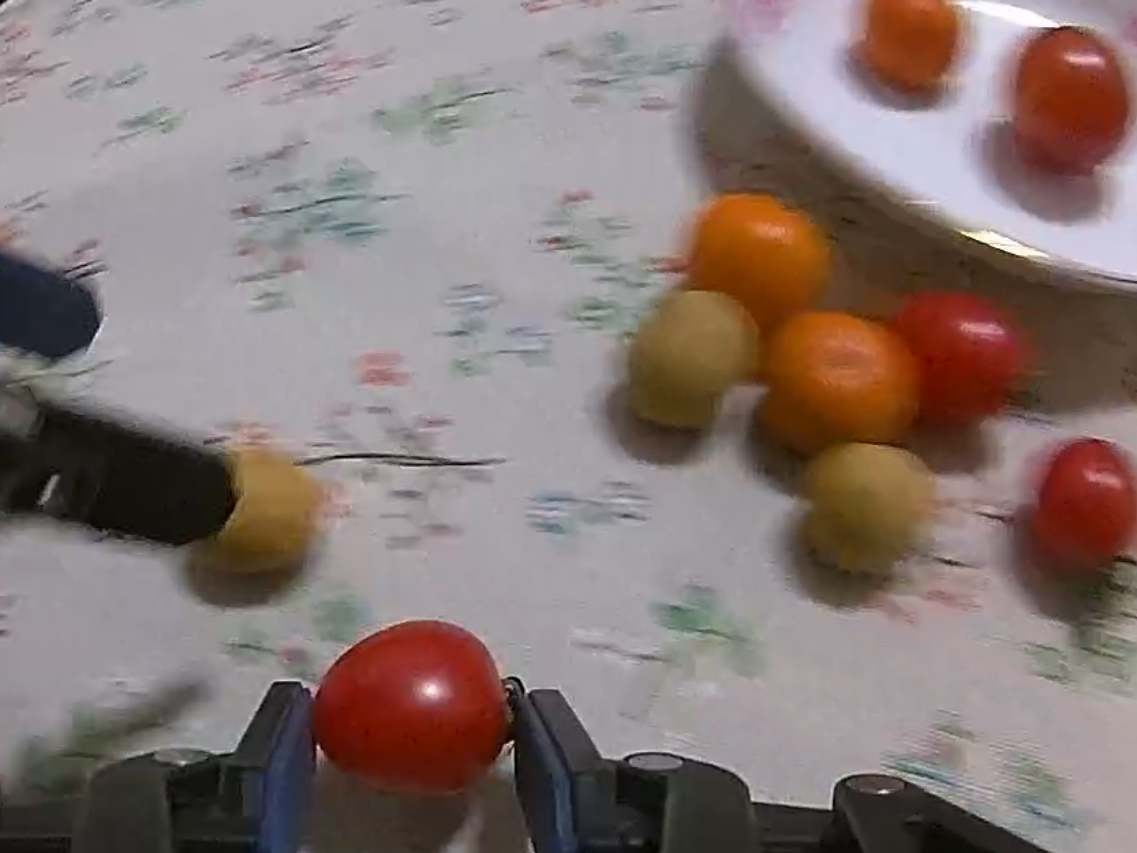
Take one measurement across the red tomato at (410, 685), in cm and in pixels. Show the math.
Actual size ≈ 2.4 cm
Opposite edges: (410, 621), (410, 793)
Size in the image = 793 - 621 = 172 px
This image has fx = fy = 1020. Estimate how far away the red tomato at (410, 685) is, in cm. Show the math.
Distance = focal length × actual size / size in the image = 1020 × 2.4 / 172 = 14.2 cm
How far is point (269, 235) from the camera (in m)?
0.26
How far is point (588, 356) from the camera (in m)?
0.23
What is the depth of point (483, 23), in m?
0.31
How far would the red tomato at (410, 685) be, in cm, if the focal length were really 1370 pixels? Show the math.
Distance = focal length × actual size / size in the image = 1370 × 2.4 / 172 = 19.1 cm
